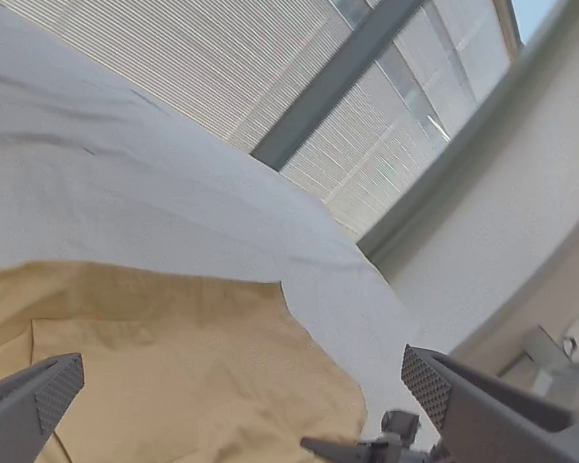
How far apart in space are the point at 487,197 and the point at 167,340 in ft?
6.855

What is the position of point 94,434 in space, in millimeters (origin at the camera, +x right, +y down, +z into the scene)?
(-115, 131, 177)

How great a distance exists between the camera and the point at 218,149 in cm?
106.4

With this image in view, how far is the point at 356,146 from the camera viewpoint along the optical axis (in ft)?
5.760

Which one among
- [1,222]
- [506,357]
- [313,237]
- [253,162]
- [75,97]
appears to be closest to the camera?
[1,222]

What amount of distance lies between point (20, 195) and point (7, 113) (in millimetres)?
168

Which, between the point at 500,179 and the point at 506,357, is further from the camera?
the point at 506,357

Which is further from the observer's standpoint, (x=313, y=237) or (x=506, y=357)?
(x=506, y=357)

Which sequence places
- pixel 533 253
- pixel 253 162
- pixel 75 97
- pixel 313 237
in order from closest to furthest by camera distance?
pixel 75 97 < pixel 313 237 < pixel 253 162 < pixel 533 253

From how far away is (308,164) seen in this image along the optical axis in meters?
1.672

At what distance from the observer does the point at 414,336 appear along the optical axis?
1.032m

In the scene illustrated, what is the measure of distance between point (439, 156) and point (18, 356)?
7.032 feet

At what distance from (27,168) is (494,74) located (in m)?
2.524

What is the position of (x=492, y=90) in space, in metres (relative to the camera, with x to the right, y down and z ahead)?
(1.256, -0.806, 1.825)

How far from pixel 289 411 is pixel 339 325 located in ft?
1.083

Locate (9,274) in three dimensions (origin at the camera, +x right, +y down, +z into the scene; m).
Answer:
(-0.161, 0.030, 0.159)

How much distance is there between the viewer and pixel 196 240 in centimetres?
52.4

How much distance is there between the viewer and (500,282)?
1825 mm

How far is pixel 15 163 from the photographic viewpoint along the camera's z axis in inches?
12.36

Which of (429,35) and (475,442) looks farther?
(429,35)

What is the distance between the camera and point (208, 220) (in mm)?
609

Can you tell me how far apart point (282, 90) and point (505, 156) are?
4.706 ft

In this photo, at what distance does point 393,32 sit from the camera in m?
1.318
